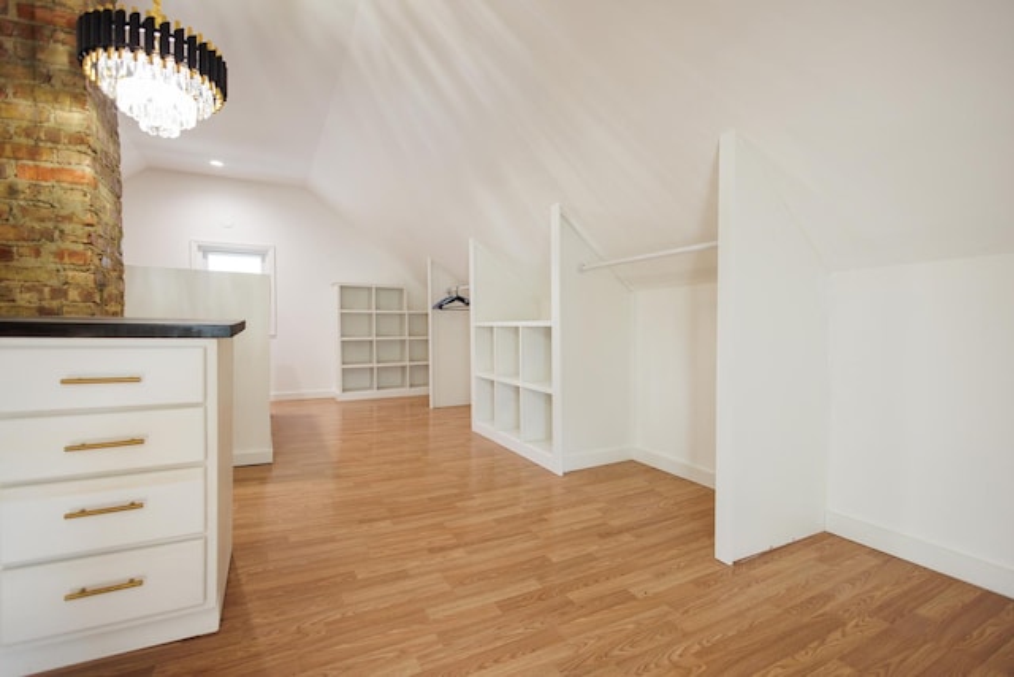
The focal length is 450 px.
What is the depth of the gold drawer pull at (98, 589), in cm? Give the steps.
Edges: (63, 597), (144, 580)
Real size: about 20.9 cm
Size in pixels = sqrt((144 - 63)^2 + (597 - 580)^2) = 83 px
Depth = focal length * real size / size in pixels = 450 * 20.9 / 83 = 113.3 cm
